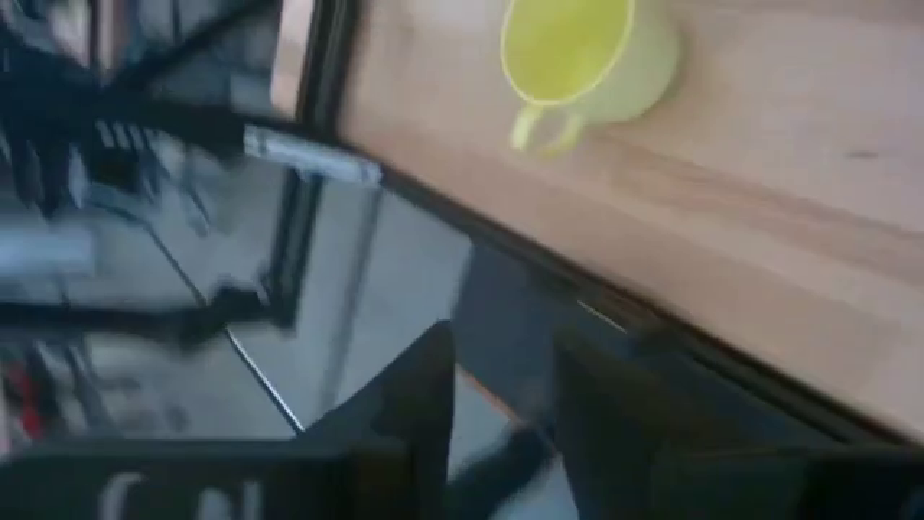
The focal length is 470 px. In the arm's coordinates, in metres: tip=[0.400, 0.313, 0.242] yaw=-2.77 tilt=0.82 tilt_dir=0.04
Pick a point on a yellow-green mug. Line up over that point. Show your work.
Yellow-green mug: at (588, 49)
Going straight down, the gripper lands at: (769, 256)
Error right in the picture ≈ -0.120 m
Error up in the picture ≈ 0.142 m
Picture right, in the arm's axes = (cos(yaw), sin(yaw)) = (cos(-2.77), sin(-2.77)) = (-0.932, -0.363)
Picture up, in the arm's axes = (-sin(yaw), cos(yaw)) = (0.363, -0.932)
Move = error right * picture right + error up * picture up = -0.120 * (-0.932, -0.363) + 0.142 * (0.363, -0.932) = (0.163, -0.089) m
New position = tip + move = (0.400, 0.313) + (0.163, -0.089) = (0.563, 0.224) m
Distance to move = sqrt(0.163^2 + (-0.089)^2) = 0.186 m
Lined up before the move (within 0.02 m)? 0.186 >= 0.02, so no
